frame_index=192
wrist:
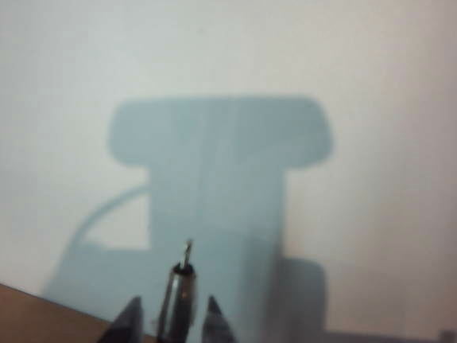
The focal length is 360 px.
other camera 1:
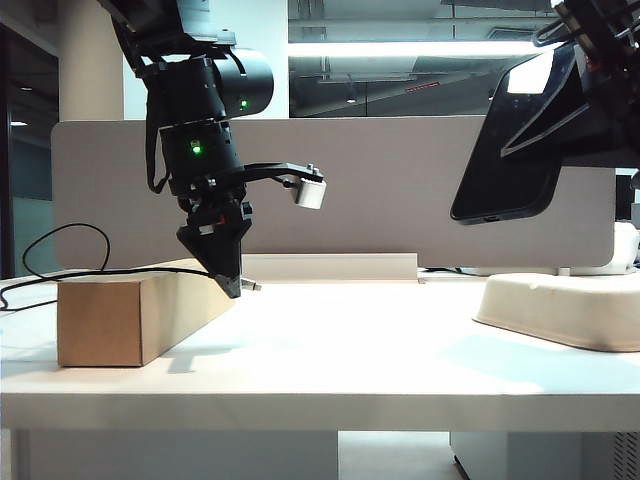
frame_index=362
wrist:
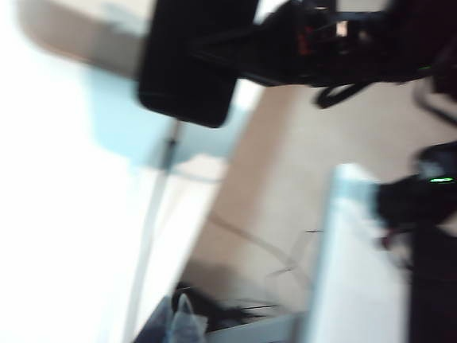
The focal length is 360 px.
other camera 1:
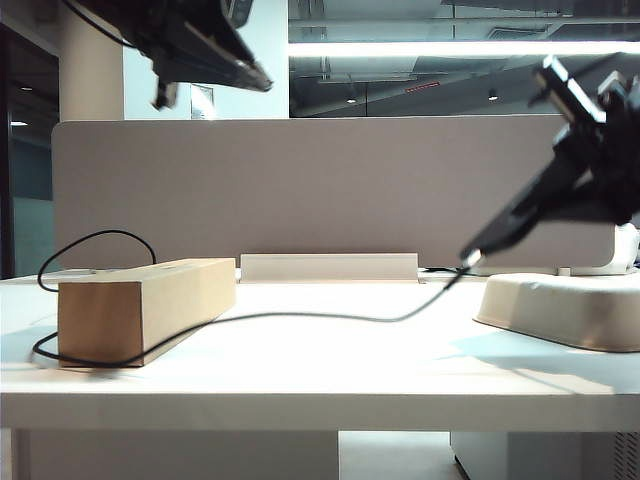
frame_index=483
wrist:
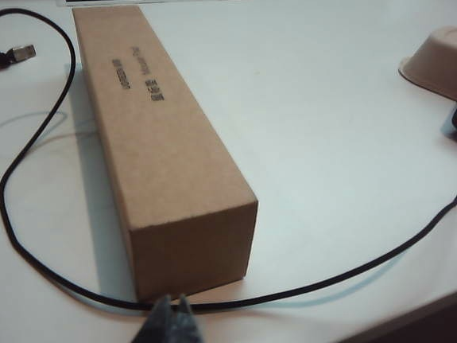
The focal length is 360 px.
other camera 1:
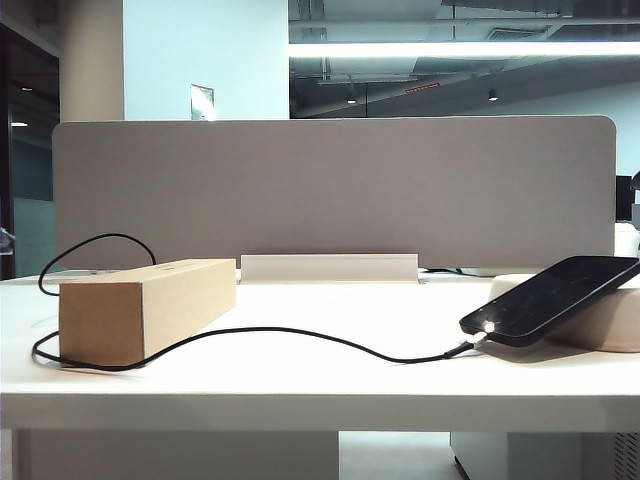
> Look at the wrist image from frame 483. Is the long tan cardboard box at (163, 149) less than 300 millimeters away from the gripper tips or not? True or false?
True
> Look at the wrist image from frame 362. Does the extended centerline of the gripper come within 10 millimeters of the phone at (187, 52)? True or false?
False
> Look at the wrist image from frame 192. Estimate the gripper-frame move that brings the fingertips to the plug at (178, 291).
1 millimeter to the right, 7 millimeters up and 0 millimeters forward in the gripper frame.
